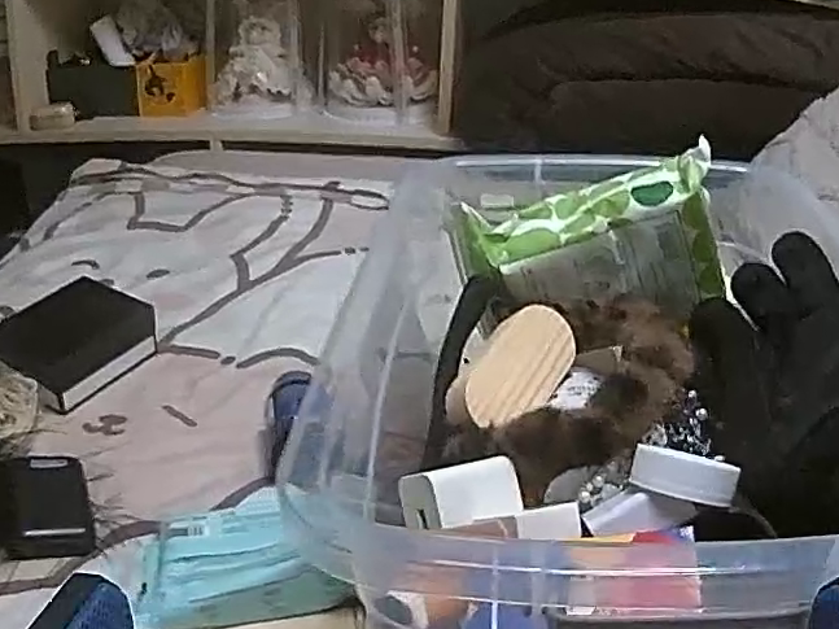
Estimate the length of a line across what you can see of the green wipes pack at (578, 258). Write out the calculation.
True size: about 13.4 cm
Edge pixels: (503, 279), (711, 223)
Size in the image = sqrt((711 - 503)^2 + (279 - 223)^2) = 215 px
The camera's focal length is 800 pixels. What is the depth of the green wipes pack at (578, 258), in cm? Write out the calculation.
Distance = focal length * true size / size in the image = 800 * 13.4 / 215 = 49.9 cm
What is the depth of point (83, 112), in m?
1.150
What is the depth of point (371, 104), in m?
1.137
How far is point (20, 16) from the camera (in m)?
1.030
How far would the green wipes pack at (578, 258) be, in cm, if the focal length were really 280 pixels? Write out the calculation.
Distance = focal length * true size / size in the image = 280 * 13.4 / 215 = 17.5 cm
